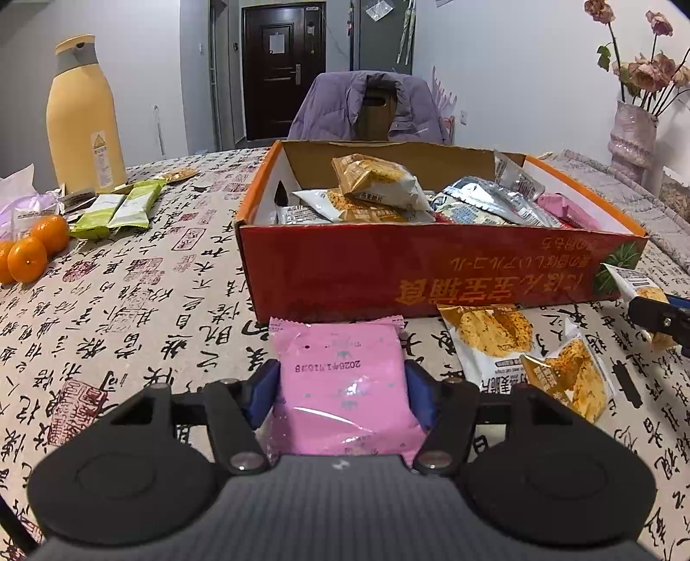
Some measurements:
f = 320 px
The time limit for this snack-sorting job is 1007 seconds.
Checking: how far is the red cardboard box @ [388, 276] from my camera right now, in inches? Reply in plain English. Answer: Around 7.1 in.
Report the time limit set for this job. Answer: The time limit is 1007 seconds.
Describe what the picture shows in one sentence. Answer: A black gripper with blue pads is at a pink packet on a table with a calligraphy-patterned cloth, in front of a red cardboard box of wrapped snacks, with oranges, a yellow jug and a vase of flowers nearby.
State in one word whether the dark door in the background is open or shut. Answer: Shut
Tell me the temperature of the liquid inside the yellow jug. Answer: I can't tell from the photo what temperature anything inside the jug is.
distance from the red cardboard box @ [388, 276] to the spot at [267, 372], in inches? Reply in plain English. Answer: The distance is about 3.5 in.
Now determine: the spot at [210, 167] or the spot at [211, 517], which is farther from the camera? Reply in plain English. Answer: The spot at [210, 167] is farther.
